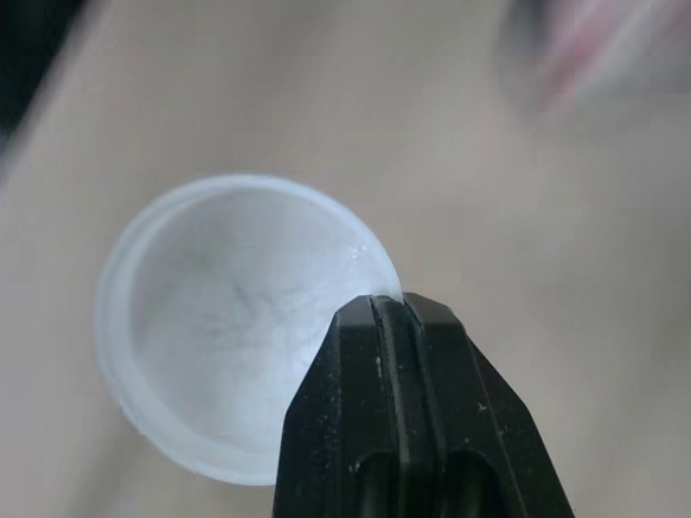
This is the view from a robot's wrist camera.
Of pixel (389,327) and pixel (93,119), the one farther from the camera is pixel (93,119).
The range from the camera to pixel (88,458) is 137 mm.
The estimated depth of pixel (89,464) from the camera is 137 mm.
Measured point to point, pixel (247,282) and pixel (288,275) are 10 mm apart.
Measured from the camera, pixel (72,456) is 137 mm away.
The distance between the lens and pixel (288,275) is 111 mm.
A straight line from pixel (72,456) to pixel (389,327) would be 119 mm long.
Pixel (247,282) sits 111 mm from the camera.
